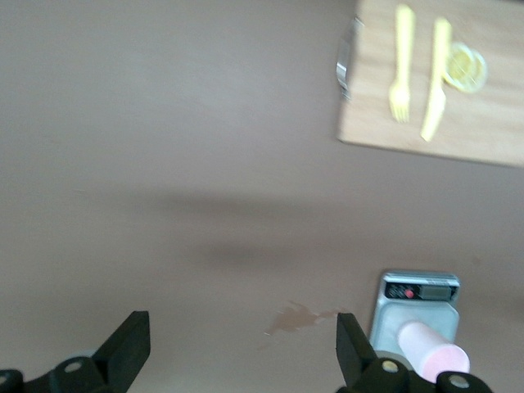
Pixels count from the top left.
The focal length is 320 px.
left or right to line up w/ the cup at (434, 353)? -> I'm going with right.
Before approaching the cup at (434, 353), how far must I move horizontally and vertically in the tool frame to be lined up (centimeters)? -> Go 25.3 cm right and 18.2 cm down.
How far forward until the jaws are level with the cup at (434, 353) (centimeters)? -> Roughly 27.2 cm.
